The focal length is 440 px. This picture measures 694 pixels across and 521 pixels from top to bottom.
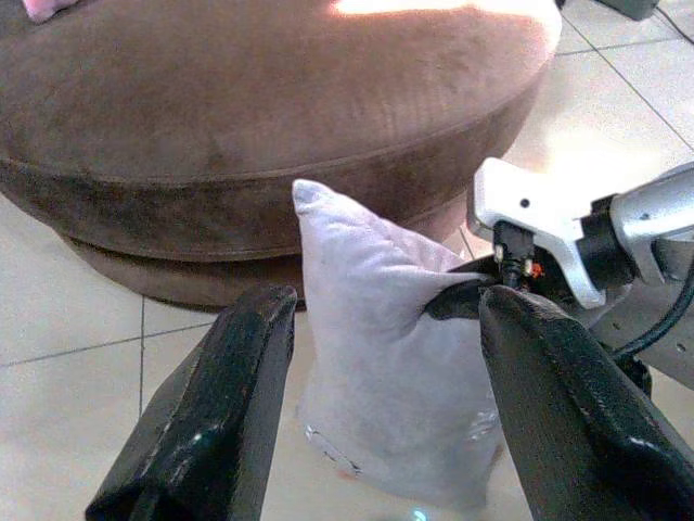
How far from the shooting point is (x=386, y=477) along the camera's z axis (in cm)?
52.1

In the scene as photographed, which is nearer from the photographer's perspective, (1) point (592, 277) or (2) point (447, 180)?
(1) point (592, 277)

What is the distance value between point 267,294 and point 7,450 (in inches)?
28.59

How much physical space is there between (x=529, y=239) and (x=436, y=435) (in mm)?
279

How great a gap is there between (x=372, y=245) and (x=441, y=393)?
155 mm

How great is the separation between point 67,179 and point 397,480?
0.477 meters

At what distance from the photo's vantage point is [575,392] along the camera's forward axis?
65 millimetres

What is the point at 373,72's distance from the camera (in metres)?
0.420

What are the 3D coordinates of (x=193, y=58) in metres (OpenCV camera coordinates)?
(-0.148, -0.189, 0.407)

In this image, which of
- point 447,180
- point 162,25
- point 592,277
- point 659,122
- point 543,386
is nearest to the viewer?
point 543,386

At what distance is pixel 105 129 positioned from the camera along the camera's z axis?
0.389 m

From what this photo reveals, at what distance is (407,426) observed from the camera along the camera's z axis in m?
0.441

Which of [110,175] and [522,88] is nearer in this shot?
[110,175]

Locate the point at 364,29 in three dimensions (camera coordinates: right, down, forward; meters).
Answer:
(0.012, -0.231, 0.438)

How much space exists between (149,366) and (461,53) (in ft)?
1.945

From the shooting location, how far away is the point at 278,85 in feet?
1.324

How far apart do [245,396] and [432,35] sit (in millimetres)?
470

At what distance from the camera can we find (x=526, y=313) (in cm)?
8.3

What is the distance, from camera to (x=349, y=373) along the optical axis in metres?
0.418

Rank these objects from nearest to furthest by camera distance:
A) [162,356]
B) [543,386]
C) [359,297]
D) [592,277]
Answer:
[543,386]
[592,277]
[359,297]
[162,356]

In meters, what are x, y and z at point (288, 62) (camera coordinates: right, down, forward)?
(-0.060, -0.186, 0.412)

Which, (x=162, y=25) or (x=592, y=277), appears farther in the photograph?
(x=162, y=25)

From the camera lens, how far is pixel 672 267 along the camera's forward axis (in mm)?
236
